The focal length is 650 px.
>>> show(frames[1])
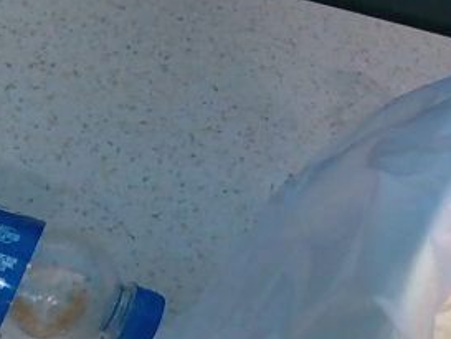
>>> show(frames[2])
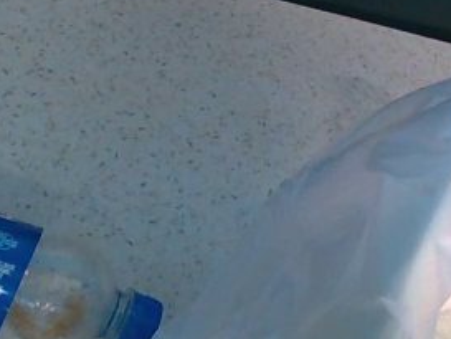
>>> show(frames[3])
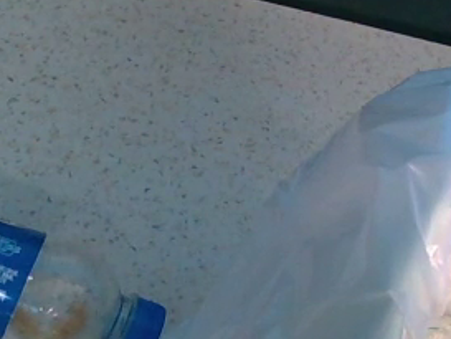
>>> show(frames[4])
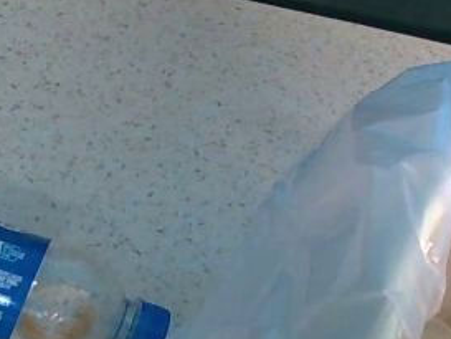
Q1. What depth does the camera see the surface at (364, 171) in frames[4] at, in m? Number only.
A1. 0.104

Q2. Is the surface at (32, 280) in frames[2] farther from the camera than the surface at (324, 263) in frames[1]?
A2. yes

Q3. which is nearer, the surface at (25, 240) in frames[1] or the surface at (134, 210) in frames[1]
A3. surface at (25, 240) in frames[1]

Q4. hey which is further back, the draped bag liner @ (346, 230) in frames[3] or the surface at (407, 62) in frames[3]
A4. surface at (407, 62) in frames[3]

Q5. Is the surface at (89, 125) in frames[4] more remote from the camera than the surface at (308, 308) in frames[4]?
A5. yes

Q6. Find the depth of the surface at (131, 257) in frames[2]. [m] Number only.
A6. 0.389

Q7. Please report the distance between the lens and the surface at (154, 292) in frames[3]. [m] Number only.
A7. 0.385

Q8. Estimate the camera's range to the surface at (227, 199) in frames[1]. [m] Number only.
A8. 0.426

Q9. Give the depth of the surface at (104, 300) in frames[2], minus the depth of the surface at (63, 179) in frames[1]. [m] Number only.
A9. -0.056

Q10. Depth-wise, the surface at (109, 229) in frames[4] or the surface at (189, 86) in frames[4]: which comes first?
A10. surface at (109, 229) in frames[4]

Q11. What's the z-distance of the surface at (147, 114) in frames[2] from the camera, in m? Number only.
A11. 0.438

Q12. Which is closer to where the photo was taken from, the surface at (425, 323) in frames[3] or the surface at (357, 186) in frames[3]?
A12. surface at (425, 323) in frames[3]

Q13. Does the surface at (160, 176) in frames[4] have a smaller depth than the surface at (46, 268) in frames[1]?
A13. no

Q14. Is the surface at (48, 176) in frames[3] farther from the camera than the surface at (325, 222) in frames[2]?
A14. yes

